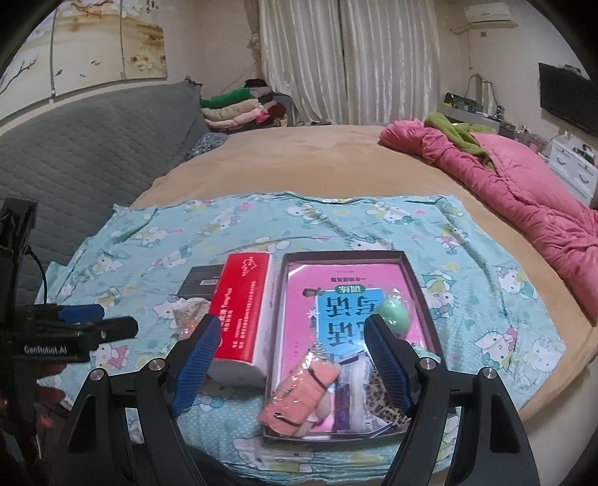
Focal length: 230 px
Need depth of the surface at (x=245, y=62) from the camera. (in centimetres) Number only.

192.5

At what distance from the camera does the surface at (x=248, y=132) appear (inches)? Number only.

63.6

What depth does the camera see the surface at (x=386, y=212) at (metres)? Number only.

0.565

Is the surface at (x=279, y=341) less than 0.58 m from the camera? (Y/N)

Y

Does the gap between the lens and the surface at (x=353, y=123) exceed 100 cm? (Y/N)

Y

